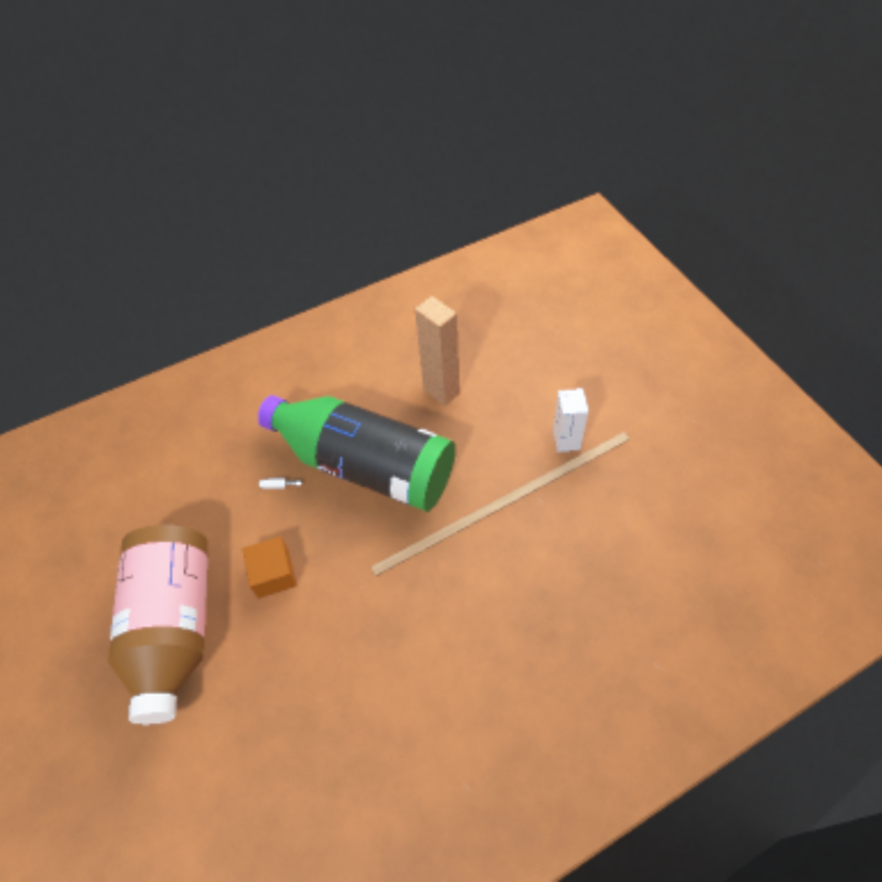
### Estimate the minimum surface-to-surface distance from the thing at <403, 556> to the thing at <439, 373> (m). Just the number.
0.113

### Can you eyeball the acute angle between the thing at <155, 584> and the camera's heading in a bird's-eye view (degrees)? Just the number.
4

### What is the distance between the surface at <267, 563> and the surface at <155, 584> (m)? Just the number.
0.084

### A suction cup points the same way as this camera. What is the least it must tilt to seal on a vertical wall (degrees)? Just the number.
57

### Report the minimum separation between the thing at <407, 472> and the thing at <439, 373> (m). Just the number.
0.056

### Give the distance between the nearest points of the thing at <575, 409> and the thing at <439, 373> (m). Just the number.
0.097

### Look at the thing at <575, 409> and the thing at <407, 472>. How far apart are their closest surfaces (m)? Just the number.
0.093

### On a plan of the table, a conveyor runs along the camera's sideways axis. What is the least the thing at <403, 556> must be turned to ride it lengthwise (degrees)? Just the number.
29

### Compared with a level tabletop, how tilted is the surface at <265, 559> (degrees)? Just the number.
0

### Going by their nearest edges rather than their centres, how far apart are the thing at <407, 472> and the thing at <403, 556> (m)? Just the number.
0.018

